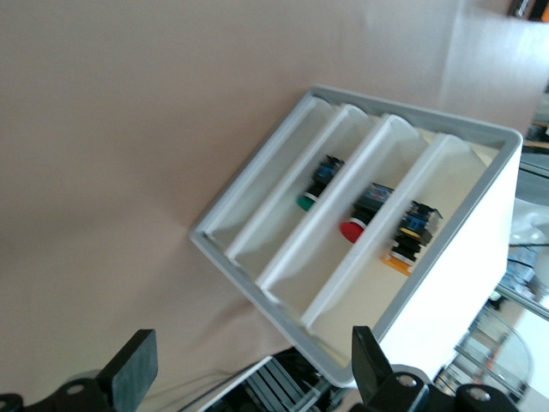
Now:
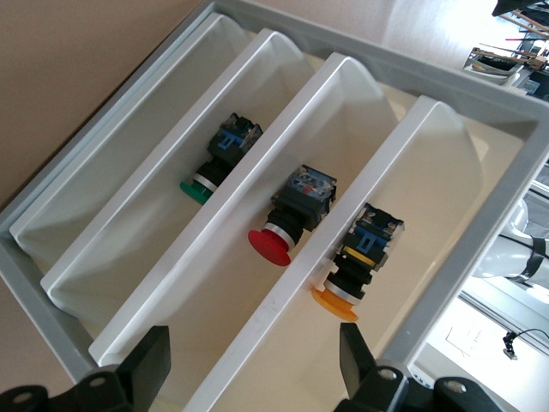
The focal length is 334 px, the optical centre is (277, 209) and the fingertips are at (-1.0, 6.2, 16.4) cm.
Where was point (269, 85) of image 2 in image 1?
[348, 136]
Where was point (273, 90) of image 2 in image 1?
[351, 139]
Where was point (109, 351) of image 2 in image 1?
[265, 284]
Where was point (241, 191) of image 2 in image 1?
[333, 200]
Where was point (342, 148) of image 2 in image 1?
[400, 171]
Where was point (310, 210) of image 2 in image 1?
[377, 208]
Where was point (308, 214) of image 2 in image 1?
[375, 210]
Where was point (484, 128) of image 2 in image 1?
[482, 147]
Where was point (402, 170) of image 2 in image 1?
[437, 180]
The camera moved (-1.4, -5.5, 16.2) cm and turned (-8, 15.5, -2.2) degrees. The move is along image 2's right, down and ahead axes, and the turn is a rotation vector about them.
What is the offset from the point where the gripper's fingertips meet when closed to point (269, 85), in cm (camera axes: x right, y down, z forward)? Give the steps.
In image 1: (348, 136)
Lens distortion: small
Corrected for the turn = (348, 136) rotated by (8, -15.5, 2.2) degrees = (261, 88)
Shift in x = 261 - 269 = -8 px, too small to triangulate
Depth by eye ≈ 28.1 cm
Right of the camera = (x - centre x) × depth / focal length = (269 - 277) × 28.1 / 334 = -0.7 cm
Down from the camera = (y - centre y) × depth / focal length = (85 - 209) × 28.1 / 334 = -10.4 cm
Offset = (right, down, depth) - fingertips = (-0.7, -10.4, 28.1) - (-1.0, 6.2, 16.4) = (0.3, -16.6, 11.7) cm
Would closing now pinch that exact spot? no
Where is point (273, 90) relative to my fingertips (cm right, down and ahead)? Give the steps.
In image 1: (351, 139)
Lens distortion: small
Corrected for the turn = (351, 139) rotated by (8, -15.5, 2.2) degrees = (264, 92)
Shift in x = 264 - 273 = -9 px, too small to triangulate
Depth by eye ≈ 28.6 cm
Right of the camera = (x - centre x) × depth / focal length = (273 - 277) × 28.6 / 334 = -0.3 cm
Down from the camera = (y - centre y) × depth / focal length = (90 - 209) × 28.6 / 334 = -10.2 cm
Offset = (right, down, depth) - fingertips = (-0.3, -10.2, 28.6) - (-1.0, 6.2, 16.4) = (0.7, -16.4, 12.2) cm
Would closing now pinch that exact spot? no
